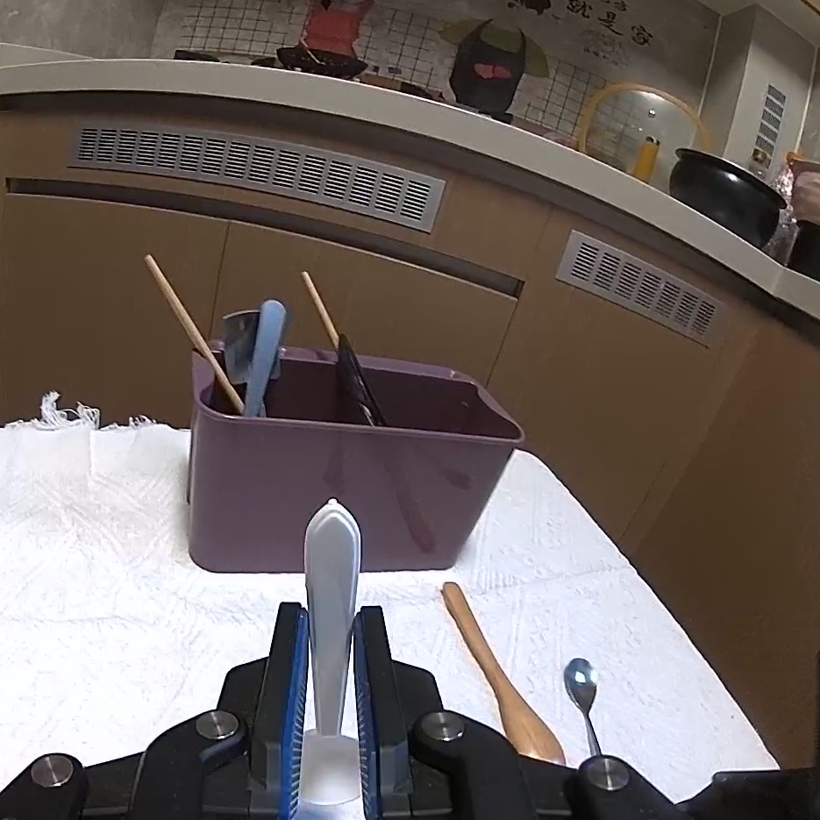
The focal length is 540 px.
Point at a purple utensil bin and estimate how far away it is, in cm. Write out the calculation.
Pixel: (417, 484)
Edge pixels: (189, 460), (507, 460)
Size in pixels = 507 − 189 = 318 px
Actual size ≈ 17.9 cm
Distance from the camera = focal length × actual size ÷ size in pixels = 540 × 17.9 ÷ 318 = 30.4 cm
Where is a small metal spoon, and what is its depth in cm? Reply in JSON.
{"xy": [578, 674], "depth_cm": 30.0}
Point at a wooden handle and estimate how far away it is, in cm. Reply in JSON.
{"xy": [529, 734], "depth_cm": 25.1}
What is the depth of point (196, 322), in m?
0.827
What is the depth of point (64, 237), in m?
0.770
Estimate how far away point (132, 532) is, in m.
0.313
